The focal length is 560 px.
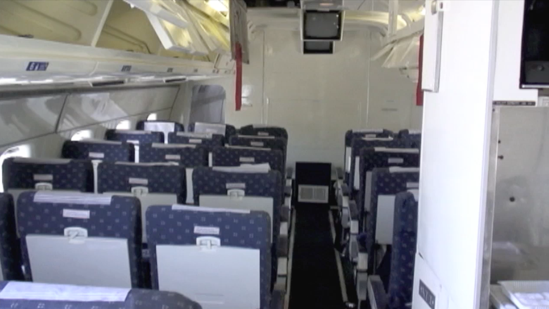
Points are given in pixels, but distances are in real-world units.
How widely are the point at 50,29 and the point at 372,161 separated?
3324 mm

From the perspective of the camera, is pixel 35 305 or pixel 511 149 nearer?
pixel 35 305

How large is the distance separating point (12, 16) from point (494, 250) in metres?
3.07

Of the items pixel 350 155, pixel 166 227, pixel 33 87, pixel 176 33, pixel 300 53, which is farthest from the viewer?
pixel 300 53

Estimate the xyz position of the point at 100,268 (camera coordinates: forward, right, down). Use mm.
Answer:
(3168, -985, 644)

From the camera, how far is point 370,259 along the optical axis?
4859 mm

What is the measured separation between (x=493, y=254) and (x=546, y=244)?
0.84ft

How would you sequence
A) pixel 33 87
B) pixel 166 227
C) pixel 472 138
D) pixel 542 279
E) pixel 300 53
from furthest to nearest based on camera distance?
pixel 300 53 → pixel 33 87 → pixel 166 227 → pixel 542 279 → pixel 472 138

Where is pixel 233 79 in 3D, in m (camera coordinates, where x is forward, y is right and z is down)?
(11.60, -0.85, -1.56)

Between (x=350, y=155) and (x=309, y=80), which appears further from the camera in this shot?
(x=309, y=80)

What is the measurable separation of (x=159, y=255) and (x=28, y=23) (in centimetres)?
176

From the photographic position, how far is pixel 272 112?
1145cm

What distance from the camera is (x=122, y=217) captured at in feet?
10.0

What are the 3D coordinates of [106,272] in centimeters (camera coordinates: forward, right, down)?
(318, -95, 67)

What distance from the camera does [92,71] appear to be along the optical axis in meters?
3.57

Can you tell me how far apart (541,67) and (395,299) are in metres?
1.83

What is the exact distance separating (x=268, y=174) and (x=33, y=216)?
1776mm

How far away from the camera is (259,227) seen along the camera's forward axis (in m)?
2.95

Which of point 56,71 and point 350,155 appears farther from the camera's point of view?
point 350,155

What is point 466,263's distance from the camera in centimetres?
206

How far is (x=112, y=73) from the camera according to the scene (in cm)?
406

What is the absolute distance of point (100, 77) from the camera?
439 centimetres

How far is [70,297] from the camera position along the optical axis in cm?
163
